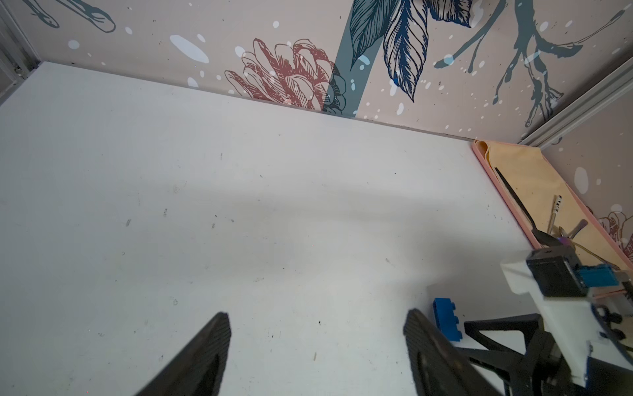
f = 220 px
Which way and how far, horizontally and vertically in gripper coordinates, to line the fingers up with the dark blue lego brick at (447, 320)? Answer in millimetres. Right by 178 mm, down by 190 mm.
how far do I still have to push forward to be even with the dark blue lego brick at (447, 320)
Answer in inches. 5.2 in.
